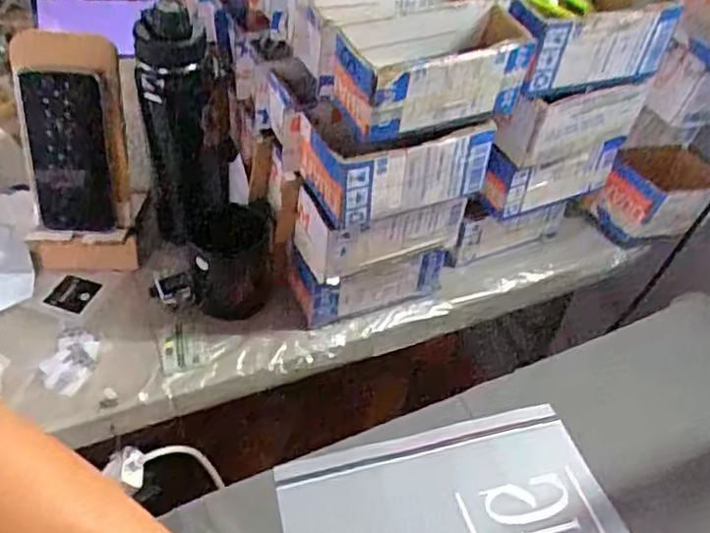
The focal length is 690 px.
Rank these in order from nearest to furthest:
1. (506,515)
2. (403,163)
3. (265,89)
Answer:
1. (506,515)
2. (403,163)
3. (265,89)

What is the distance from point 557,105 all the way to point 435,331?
0.286 metres

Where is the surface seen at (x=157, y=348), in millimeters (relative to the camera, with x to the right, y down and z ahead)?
(-207, 86, 722)

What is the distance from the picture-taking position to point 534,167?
72.7 cm

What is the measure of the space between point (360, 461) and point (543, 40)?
38.7 centimetres

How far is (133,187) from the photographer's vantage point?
887mm

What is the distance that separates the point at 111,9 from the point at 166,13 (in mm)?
284

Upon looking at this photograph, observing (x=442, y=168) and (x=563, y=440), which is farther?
(x=442, y=168)

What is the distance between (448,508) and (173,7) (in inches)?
20.14

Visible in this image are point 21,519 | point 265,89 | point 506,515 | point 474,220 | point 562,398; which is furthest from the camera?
point 474,220

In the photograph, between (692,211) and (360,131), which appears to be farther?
(692,211)

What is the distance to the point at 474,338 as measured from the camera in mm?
834

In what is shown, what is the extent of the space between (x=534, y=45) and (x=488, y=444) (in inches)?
13.50

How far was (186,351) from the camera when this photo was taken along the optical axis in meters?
0.705

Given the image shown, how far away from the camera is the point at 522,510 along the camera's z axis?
47.2 cm

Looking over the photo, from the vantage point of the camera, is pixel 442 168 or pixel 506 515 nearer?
pixel 506 515

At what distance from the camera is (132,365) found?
2.316ft

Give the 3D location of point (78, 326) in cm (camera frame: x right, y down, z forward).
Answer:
(-29.4, 6.4, 73.1)

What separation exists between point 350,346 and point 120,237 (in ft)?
0.917

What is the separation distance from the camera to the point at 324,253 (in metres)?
0.679

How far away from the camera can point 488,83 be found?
22.97 inches

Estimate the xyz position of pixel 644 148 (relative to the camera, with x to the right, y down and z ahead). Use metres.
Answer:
(0.381, -0.155, 0.908)

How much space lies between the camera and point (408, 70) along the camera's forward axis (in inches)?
21.09
